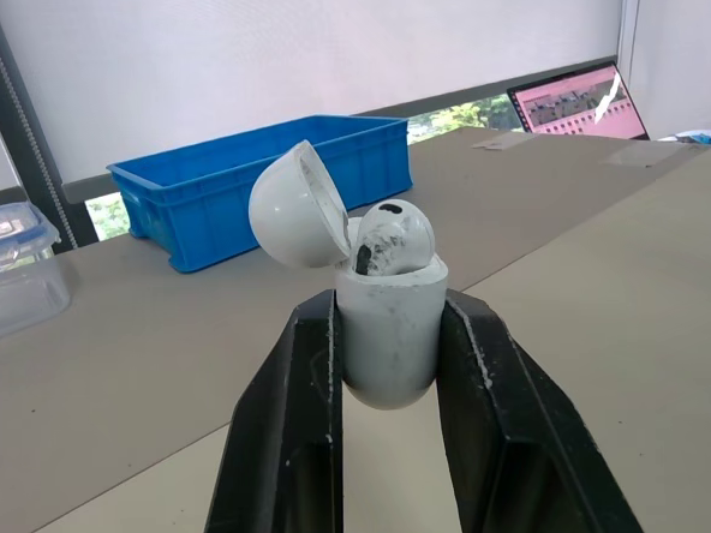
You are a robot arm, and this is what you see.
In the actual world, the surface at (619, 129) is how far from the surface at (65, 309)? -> 46.0 inches
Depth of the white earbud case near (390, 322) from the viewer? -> 3.1 inches
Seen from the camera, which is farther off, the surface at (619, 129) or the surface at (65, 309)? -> the surface at (619, 129)
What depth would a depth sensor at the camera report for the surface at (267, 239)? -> 3.3 inches
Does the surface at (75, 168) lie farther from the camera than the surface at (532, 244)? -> yes
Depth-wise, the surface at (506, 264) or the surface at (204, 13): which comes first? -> the surface at (506, 264)
